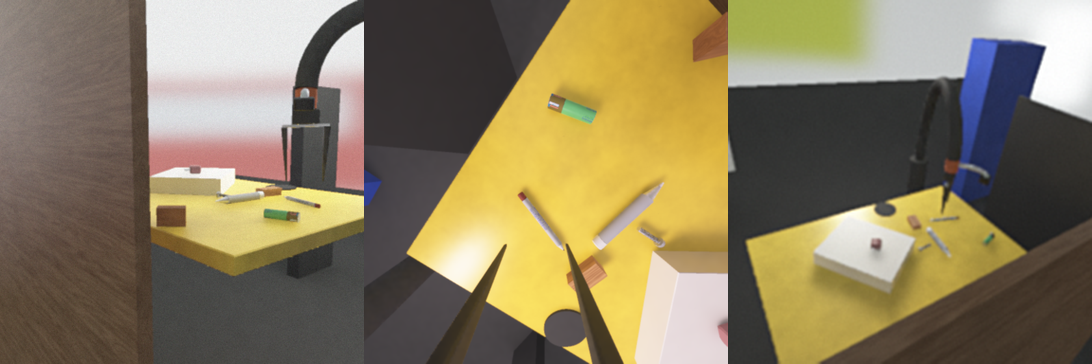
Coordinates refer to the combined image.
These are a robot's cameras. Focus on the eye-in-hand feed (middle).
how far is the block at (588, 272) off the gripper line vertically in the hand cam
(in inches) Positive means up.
-2.8
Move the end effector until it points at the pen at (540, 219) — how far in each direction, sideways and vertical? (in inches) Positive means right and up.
(0.2, 0.6)
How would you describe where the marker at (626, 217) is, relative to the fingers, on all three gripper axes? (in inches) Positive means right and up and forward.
(5.3, 0.9, 1.2)
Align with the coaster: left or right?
right
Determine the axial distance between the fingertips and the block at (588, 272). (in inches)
1.1
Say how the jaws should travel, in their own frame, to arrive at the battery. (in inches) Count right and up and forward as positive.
(1.8, 6.9, 1.4)
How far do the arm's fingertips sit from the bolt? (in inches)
7.7
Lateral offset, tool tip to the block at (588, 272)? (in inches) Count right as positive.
3.3
